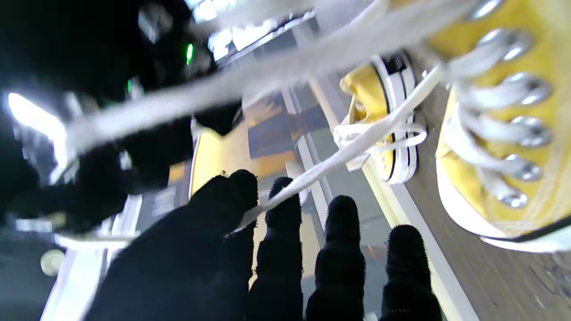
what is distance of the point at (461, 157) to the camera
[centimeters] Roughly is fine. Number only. 11
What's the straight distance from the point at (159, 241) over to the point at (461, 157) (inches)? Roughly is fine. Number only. 5
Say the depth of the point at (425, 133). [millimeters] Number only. 271
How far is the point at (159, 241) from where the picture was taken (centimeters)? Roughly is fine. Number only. 7
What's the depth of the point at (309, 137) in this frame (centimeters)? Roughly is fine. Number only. 66
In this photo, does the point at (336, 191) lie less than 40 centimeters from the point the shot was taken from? No
